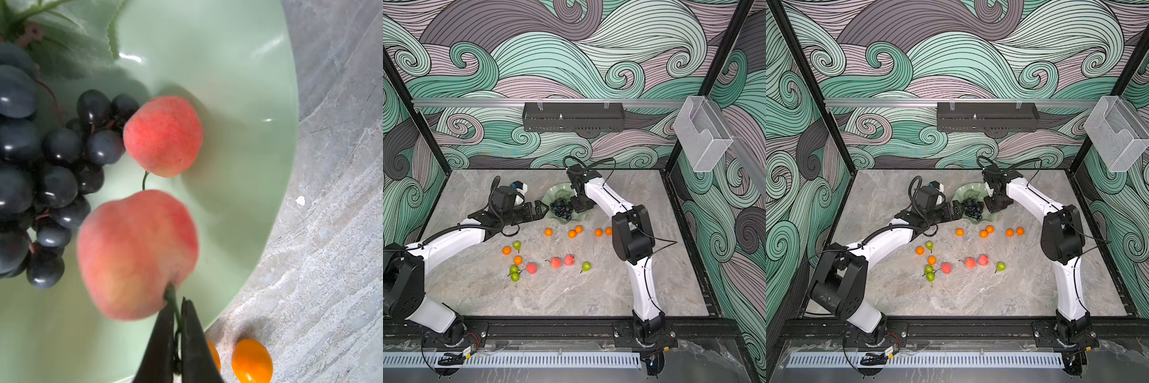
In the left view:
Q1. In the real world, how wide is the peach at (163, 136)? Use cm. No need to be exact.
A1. 4 centimetres or so.

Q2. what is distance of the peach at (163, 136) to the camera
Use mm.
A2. Somewhere near 103 millimetres.

